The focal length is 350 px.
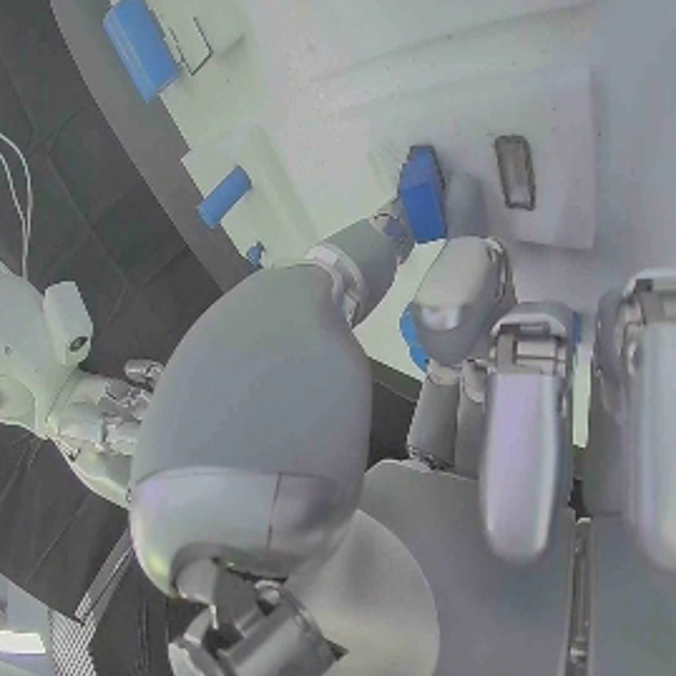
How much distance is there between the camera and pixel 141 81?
0.628 ft

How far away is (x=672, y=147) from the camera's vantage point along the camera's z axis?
58 millimetres

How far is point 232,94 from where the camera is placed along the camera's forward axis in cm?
18.6

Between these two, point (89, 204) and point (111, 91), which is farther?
point (89, 204)

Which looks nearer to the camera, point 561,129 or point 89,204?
point 561,129

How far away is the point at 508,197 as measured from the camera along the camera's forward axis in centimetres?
10.4

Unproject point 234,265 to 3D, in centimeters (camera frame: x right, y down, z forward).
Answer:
(-15.0, -8.1, 48.1)

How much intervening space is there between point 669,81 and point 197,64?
205mm

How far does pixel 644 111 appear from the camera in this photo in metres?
0.06

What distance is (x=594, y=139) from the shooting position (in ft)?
0.23

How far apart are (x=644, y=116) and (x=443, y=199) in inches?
2.78

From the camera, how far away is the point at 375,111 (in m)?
0.12

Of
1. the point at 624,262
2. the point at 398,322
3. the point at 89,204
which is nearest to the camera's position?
the point at 624,262

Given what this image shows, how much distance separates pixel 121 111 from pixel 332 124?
0.45 m

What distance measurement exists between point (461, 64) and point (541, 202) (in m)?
0.05

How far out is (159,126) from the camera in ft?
1.09

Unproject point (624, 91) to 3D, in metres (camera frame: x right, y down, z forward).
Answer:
(0.076, -0.052, 0.060)

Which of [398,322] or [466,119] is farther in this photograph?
[398,322]

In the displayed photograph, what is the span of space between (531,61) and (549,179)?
3.1 cm

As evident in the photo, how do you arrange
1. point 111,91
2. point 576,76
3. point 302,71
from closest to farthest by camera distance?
point 576,76 < point 302,71 < point 111,91

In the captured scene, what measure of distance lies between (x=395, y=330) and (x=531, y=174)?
0.563 feet

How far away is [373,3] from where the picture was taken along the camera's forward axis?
0.09 m

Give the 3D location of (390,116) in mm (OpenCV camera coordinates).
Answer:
(19, -68, 119)
